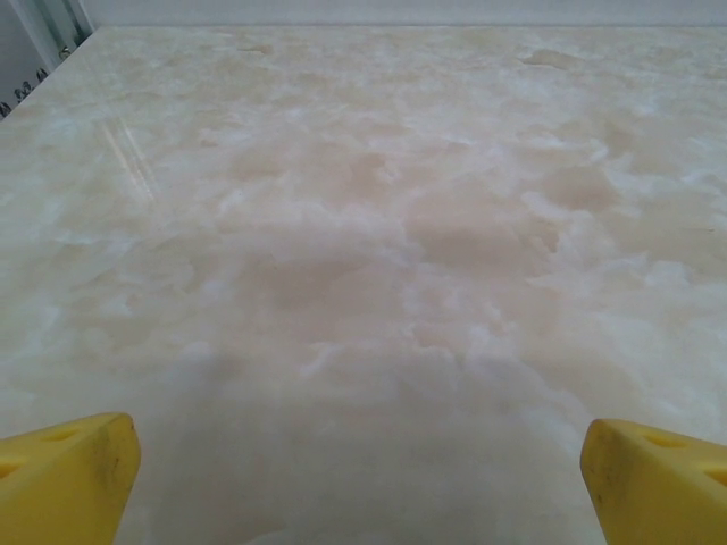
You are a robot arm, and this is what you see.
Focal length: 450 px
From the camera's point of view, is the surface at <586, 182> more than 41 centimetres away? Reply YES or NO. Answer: NO
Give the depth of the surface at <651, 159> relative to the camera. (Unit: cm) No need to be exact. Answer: 24 centimetres
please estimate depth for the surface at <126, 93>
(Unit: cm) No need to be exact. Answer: 31 centimetres
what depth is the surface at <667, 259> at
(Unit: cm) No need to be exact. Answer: 20 centimetres
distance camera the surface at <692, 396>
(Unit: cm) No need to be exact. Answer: 16 centimetres
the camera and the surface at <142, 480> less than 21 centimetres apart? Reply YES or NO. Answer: YES
